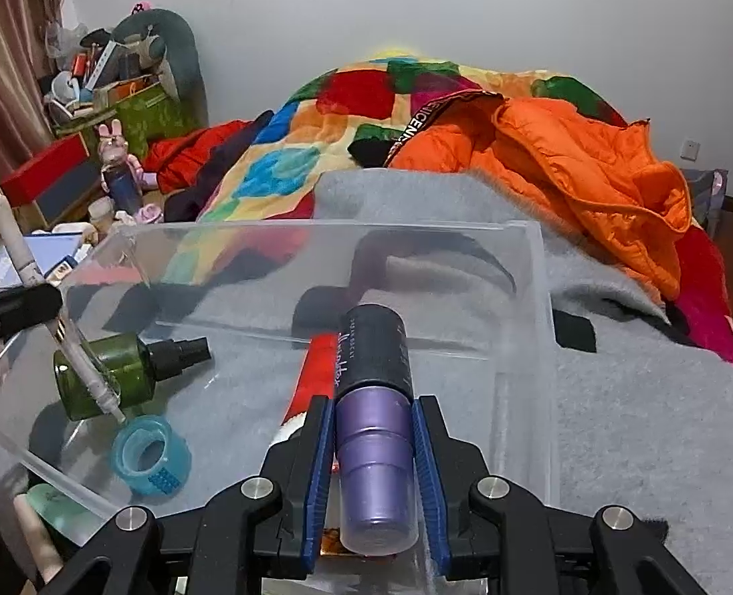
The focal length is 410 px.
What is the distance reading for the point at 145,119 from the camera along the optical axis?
4.631ft

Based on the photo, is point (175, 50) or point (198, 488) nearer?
point (198, 488)

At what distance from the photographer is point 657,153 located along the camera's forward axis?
1411mm

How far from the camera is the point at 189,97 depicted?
5.273ft

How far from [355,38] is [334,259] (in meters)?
1.585

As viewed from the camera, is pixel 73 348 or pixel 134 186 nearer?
pixel 73 348

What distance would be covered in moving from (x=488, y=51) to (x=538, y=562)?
66.86 inches

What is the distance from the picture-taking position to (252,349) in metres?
0.245

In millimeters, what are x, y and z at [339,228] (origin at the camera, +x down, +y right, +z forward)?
(-33, -13, 198)

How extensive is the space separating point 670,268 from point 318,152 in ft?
1.820

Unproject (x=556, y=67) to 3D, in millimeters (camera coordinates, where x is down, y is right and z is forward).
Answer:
(-909, 743, 1315)

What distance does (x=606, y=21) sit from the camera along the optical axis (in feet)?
3.628

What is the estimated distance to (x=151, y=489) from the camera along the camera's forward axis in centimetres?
16.6

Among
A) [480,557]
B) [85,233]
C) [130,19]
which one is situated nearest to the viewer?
[480,557]

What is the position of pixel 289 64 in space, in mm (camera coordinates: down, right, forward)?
(-996, -326, 1544)

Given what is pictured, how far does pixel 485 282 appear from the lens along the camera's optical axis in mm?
197

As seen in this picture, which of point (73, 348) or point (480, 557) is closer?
point (480, 557)

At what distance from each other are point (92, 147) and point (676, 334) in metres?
1.461

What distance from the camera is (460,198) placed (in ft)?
1.208

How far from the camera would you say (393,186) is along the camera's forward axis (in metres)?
0.366

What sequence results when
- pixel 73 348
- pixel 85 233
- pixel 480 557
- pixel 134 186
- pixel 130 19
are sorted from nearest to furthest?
pixel 480 557 → pixel 73 348 → pixel 85 233 → pixel 134 186 → pixel 130 19

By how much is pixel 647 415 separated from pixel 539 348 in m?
0.104

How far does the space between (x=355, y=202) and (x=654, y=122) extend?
5.558ft
